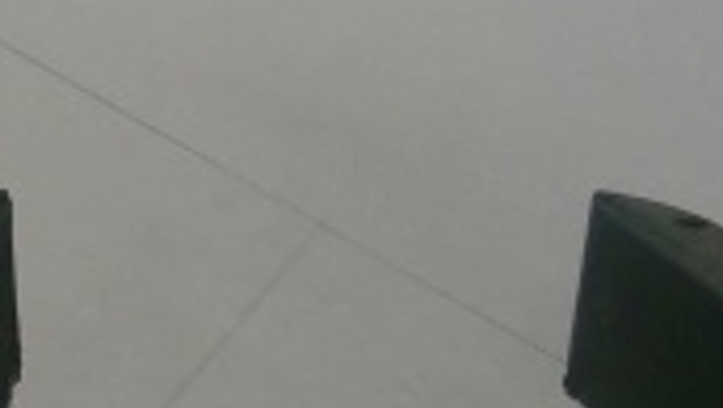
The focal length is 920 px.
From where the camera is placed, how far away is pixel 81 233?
193mm

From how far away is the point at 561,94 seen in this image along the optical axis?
0.224 metres

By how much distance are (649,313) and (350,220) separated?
0.112 m

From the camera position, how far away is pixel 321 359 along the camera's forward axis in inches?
7.06

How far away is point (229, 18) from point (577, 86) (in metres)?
0.087

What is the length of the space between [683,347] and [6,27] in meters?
0.196

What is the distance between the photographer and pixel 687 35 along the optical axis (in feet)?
0.780

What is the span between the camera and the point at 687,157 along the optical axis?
0.703 ft

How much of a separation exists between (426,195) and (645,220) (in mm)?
109

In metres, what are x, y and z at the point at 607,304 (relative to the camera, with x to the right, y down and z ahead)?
(0.025, 0.010, 0.099)

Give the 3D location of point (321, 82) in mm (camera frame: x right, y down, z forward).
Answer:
(-10, -30, 223)

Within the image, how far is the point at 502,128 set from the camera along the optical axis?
21.7 cm

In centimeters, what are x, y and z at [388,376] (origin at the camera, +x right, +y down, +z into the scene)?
(0.5, 3.3, 17.8)

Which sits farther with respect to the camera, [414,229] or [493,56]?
[493,56]

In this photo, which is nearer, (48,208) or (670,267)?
(670,267)

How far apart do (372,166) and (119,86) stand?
0.215ft

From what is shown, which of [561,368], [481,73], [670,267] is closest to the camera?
[670,267]

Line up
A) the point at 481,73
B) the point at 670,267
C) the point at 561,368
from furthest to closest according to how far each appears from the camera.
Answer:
1. the point at 481,73
2. the point at 561,368
3. the point at 670,267

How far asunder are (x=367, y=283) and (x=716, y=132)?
3.48 inches

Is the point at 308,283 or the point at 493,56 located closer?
the point at 308,283

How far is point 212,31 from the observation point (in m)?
0.232

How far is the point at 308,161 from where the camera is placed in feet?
0.683

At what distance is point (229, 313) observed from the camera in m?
0.184
